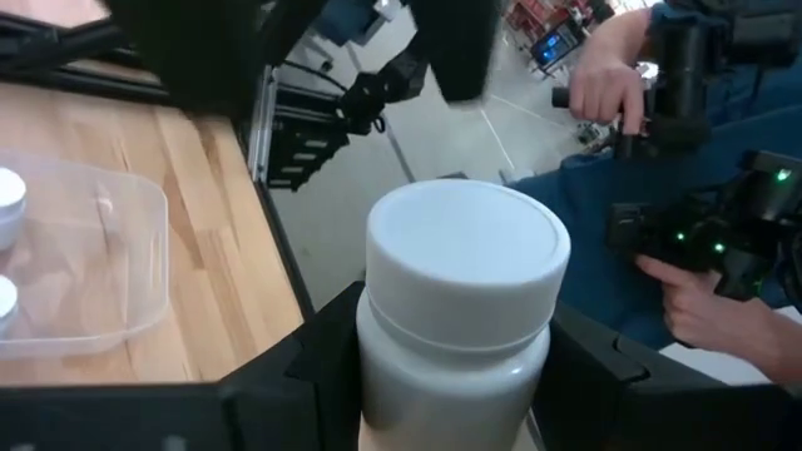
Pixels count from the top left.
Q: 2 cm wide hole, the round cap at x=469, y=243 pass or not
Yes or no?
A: no
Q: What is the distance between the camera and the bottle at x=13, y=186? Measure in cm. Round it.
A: 32 cm, roughly.
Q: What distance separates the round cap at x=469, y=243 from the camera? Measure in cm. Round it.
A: I'd say 7 cm.
